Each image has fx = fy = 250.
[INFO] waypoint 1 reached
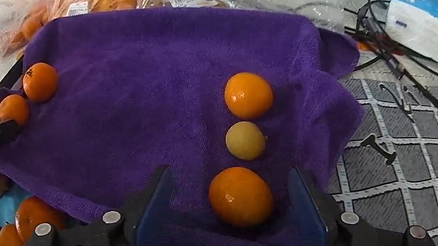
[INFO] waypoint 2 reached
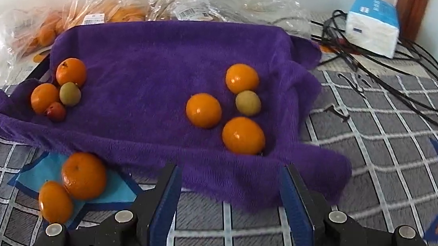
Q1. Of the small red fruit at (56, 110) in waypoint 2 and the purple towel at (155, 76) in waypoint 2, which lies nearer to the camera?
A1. The small red fruit

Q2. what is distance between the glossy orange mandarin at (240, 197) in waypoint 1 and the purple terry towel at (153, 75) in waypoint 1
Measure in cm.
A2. 14.5 centimetres

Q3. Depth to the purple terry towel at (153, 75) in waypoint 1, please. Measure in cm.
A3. 21.6 centimetres

